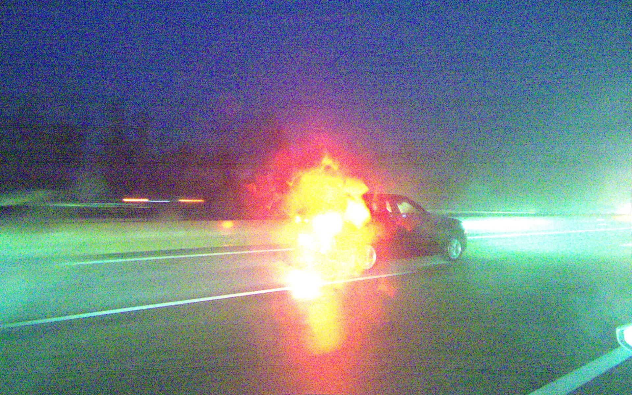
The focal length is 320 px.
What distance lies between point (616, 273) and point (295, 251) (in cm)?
690

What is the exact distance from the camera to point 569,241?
40.7ft

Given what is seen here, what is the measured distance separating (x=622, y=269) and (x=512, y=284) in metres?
3.60

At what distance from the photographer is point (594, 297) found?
5.14 m

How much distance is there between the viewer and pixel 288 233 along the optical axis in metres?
5.84

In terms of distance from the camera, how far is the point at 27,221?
7836 mm

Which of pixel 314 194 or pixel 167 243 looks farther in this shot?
pixel 167 243

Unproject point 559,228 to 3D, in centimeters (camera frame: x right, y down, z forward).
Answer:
(1391, 159, 1869)

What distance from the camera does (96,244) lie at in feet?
27.7

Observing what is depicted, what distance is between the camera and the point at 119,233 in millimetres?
8798

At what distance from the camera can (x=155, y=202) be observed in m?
36.0

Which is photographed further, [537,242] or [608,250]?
[537,242]

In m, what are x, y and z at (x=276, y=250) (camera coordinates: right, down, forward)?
(-0.74, 0.88, 5.79)

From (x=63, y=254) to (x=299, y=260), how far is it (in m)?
6.35

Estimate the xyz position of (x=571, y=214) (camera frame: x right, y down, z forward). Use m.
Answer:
(17.04, 0.97, 21.82)

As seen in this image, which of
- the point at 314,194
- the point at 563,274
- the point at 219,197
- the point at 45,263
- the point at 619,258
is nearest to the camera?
the point at 219,197

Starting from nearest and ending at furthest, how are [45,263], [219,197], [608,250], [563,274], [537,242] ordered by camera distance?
[219,197] < [563,274] < [45,263] < [608,250] < [537,242]

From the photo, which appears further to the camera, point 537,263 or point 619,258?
point 619,258

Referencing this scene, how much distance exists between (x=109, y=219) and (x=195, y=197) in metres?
30.7

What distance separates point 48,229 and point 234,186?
5920 millimetres

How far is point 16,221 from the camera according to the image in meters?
7.76

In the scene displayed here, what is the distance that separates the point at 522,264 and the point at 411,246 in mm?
2845

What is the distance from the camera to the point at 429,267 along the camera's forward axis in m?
7.25
